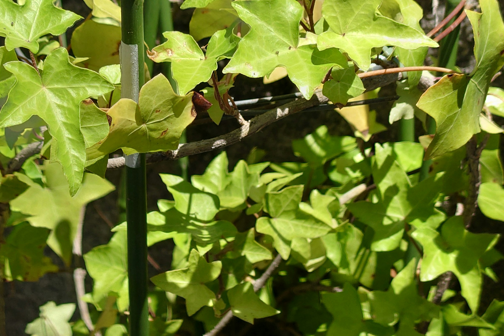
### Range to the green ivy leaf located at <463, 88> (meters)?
0.386 m

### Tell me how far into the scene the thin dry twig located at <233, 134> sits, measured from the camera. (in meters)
0.384 m

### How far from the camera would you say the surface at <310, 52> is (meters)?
0.364 m

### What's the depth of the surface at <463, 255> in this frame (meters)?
0.459 m

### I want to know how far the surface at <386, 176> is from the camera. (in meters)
0.469 m

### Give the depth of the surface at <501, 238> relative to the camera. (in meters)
0.588 m

